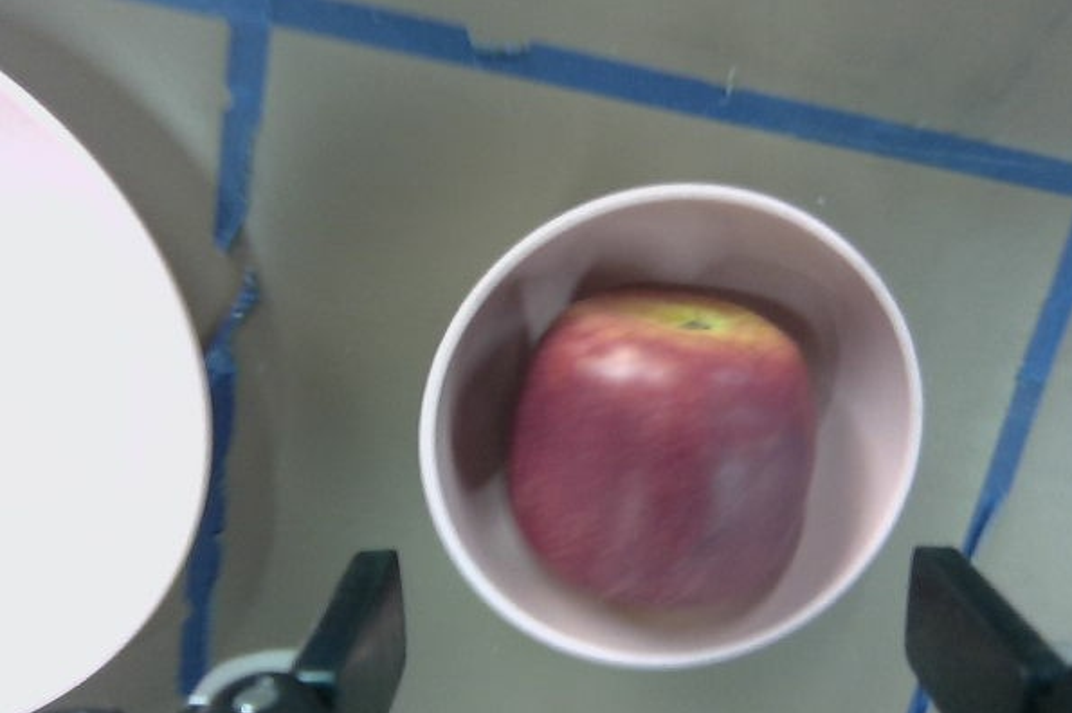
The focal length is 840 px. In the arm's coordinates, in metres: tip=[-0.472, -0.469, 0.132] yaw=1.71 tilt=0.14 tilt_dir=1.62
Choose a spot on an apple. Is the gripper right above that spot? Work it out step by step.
Apple: at (662, 443)
Going straight down, the gripper lands at: (628, 515)
Gap right in the image ~ 0.007 m
Gap up in the image ~ 0.017 m
Image right, in the arm's axes = (cos(yaw), sin(yaw)) = (cos(1.71), sin(1.71)) = (-0.139, 0.990)
Image up, in the arm's axes = (-sin(yaw), cos(yaw)) = (-0.990, -0.139)
Move = gap right * image right + gap up * image up = 0.007 * (-0.139, 0.990) + 0.017 * (-0.990, -0.139) = (-0.018, 0.005) m
New position = tip + move = (-0.472, -0.469) + (-0.018, 0.005) = (-0.490, -0.464) m
Distance to move = sqrt((-0.018)**2 + 0.005**2) = 0.019 m
Lined up (within 0.02 m)? 0.019 < 0.02, so yes
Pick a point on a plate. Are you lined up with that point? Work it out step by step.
Plate: at (101, 371)
Going straight down, the gripper lands at: (628, 515)
Gap right in the image ~ -0.133 m
Gap up in the image ~ 0.027 m
Image right, in the arm's axes = (cos(yaw), sin(yaw)) = (cos(1.71), sin(1.71)) = (-0.139, 0.990)
Image up, in the arm's axes = (-sin(yaw), cos(yaw)) = (-0.990, -0.139)
Move = gap right * image right + gap up * image up = -0.133 * (-0.139, 0.990) + 0.027 * (-0.990, -0.139) = (-0.008, -0.135) m
New position = tip + move = (-0.472, -0.469) + (-0.008, -0.135) = (-0.480, -0.604) m
Distance to move = sqrt((-0.008)**2 + (-0.135)**2) = 0.135 m
Lined up (within 0.02 m)? 0.135 >= 0.02, so no
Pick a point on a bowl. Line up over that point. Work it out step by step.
Bowl: at (707, 236)
Going straight down, the gripper lands at: (628, 515)
Gap right in the image ~ 0.029 m
Gap up in the image ~ 0.058 m
Image right, in the arm's axes = (cos(yaw), sin(yaw)) = (cos(1.71), sin(1.71)) = (-0.139, 0.990)
Image up, in the arm's axes = (-sin(yaw), cos(yaw)) = (-0.990, -0.139)
Move = gap right * image right + gap up * image up = 0.029 * (-0.139, 0.990) + 0.058 * (-0.990, -0.139) = (-0.061, 0.021) m
New position = tip + move = (-0.472, -0.469) + (-0.061, 0.021) = (-0.533, -0.448) m
Distance to move = sqrt((-0.061)**2 + 0.021**2) = 0.065 m
Lined up to begin with (within 0.02 m)? 0.065 >= 0.02, so no
